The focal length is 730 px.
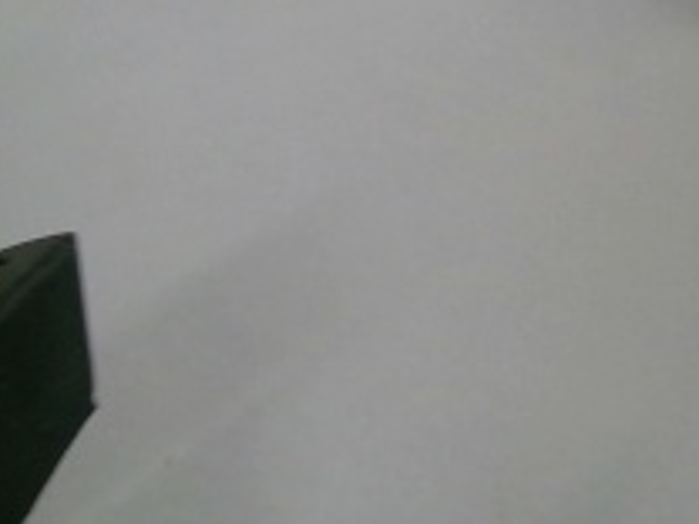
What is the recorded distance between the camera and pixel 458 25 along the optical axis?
0.280 metres

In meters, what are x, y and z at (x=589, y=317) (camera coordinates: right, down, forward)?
(0.076, 0.017, 0.230)

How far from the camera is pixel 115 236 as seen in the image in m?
0.188

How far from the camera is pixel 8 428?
0.246 feet

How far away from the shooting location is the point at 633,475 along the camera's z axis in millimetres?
207

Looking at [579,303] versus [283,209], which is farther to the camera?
[579,303]

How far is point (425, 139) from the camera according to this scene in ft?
0.798

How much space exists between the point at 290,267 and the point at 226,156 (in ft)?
0.128

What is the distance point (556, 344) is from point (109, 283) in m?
0.130

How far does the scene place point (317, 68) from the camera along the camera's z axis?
243 millimetres

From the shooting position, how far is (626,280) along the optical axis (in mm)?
244

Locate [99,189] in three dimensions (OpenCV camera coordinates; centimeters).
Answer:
(-6.6, -1.9, 19.2)

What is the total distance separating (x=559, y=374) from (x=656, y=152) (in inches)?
4.62

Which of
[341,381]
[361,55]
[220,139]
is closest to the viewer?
[341,381]

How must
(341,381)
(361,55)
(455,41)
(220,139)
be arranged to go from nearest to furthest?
1. (341,381)
2. (220,139)
3. (361,55)
4. (455,41)

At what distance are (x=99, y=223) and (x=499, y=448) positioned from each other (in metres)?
0.121

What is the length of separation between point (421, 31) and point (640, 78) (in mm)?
101

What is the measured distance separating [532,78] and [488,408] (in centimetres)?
13.9

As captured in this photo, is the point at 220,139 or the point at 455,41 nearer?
the point at 220,139

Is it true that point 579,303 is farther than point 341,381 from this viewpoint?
Yes

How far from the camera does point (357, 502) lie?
176mm

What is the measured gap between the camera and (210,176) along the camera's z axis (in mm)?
207

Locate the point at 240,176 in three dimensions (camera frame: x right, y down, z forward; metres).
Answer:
(-0.032, -0.025, 0.210)
